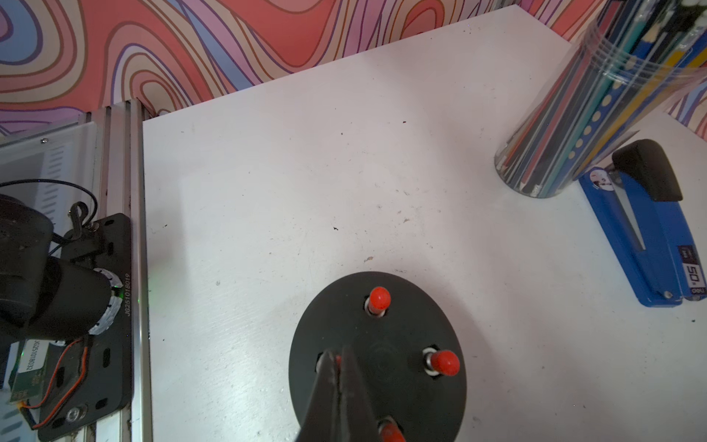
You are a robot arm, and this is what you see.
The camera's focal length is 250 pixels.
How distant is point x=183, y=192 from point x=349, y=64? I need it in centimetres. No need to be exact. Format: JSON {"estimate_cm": 33}
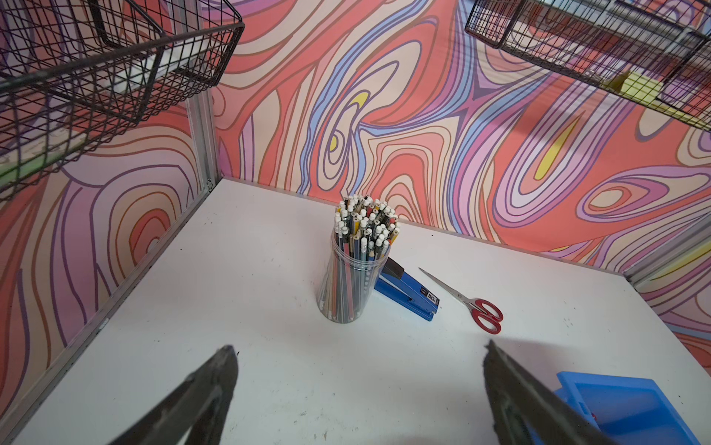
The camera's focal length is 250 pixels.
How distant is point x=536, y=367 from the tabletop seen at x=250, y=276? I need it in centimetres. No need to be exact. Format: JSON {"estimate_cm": 52}
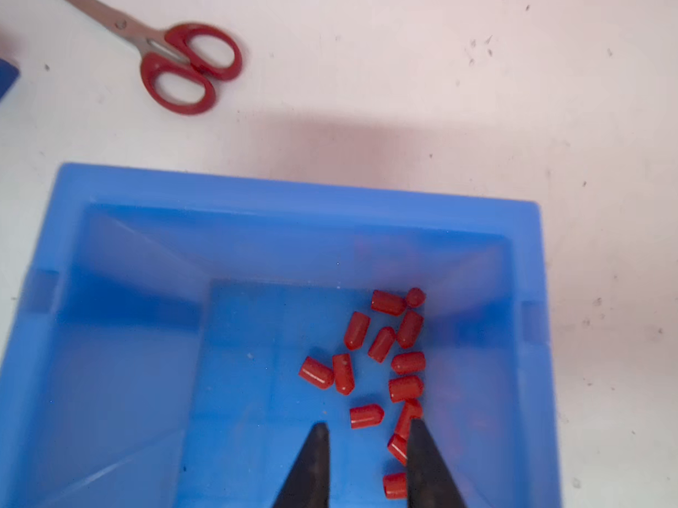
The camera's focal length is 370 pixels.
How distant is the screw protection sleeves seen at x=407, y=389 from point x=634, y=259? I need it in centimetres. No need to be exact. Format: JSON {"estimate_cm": 18}
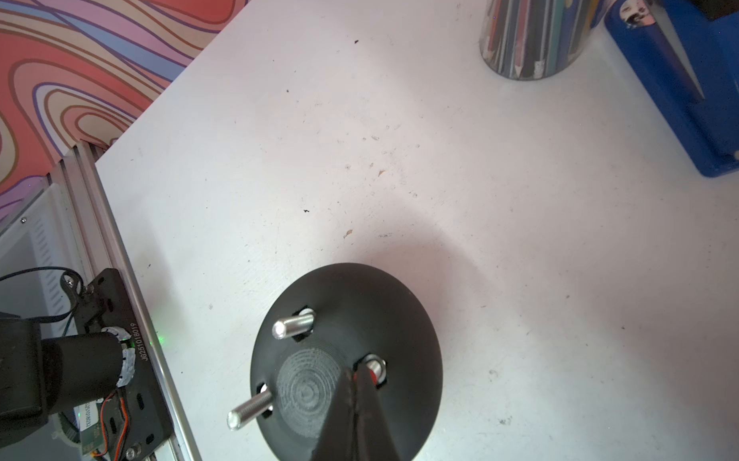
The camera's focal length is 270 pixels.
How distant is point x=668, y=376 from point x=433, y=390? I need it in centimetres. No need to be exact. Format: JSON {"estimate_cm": 18}
